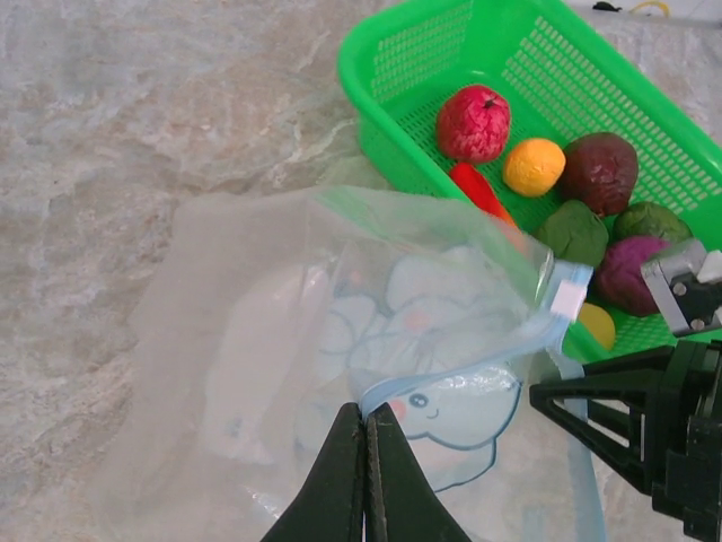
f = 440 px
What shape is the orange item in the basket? It is roughly round, like a ball.
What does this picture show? It shows black grippers at a translucent bag with a cartoon print, next to a green plastic basket of colourful fruit and vegetables.
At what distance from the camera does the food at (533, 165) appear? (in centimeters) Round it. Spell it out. Forty-one centimetres.
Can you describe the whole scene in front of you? A translucent bag with a blue-edged opening and a cartoon character printed on it lies on a mottled, stone-look surface. Behind it is a bright green basket holding items that look like fruit and vegetables in red, orange, purple, green and yellow. Your black gripper fingers are at the bag's edge, and another black gripper reaches in from the right.
